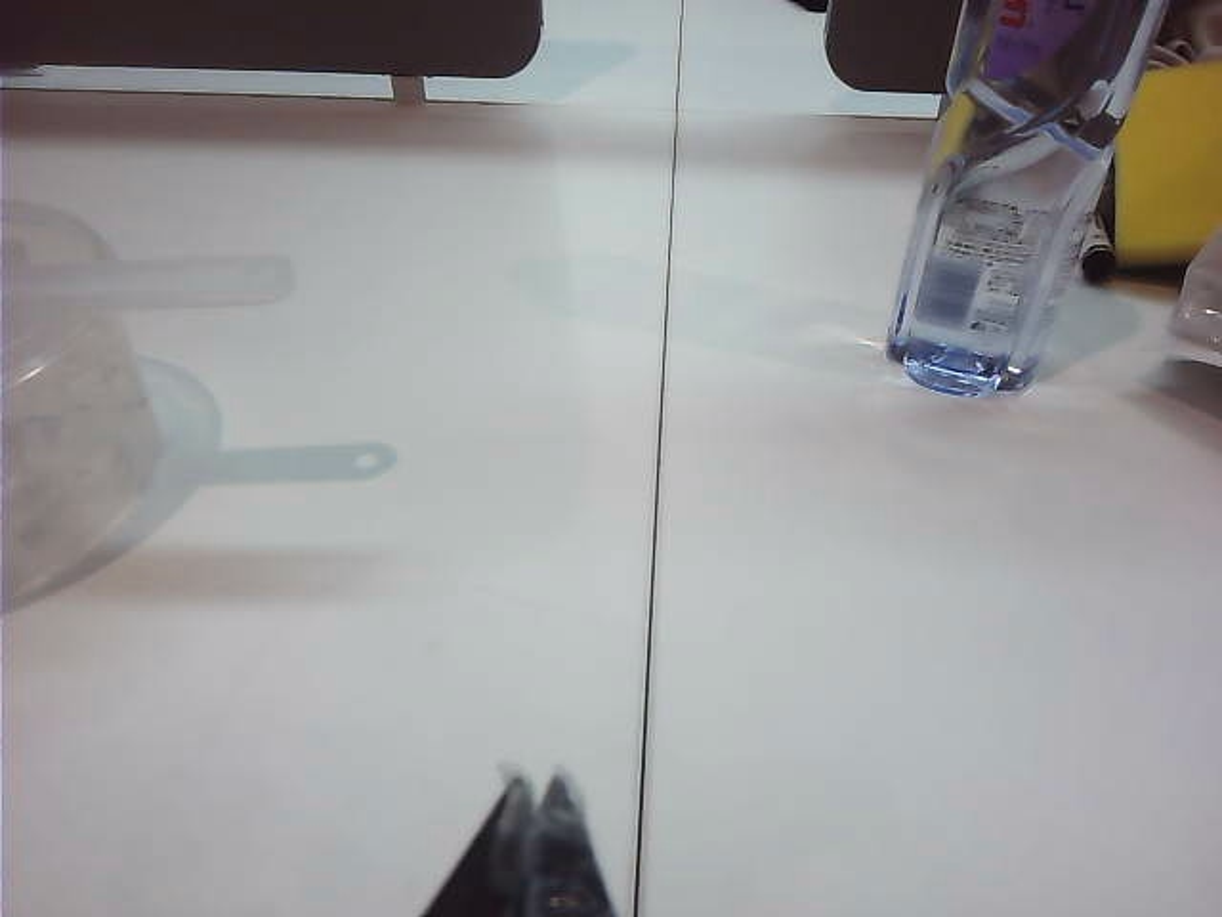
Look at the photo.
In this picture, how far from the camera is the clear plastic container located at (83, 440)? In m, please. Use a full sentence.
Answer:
The distance from the camera to the clear plastic container located at (83, 440) is 0.275 m.
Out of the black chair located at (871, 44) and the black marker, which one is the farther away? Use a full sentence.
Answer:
Seen from the camera, of the black chair located at (871, 44) and the black marker the further one is the black chair.
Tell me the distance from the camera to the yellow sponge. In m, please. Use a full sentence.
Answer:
In this image, the depth of the yellow sponge is roughly 0.439 m.
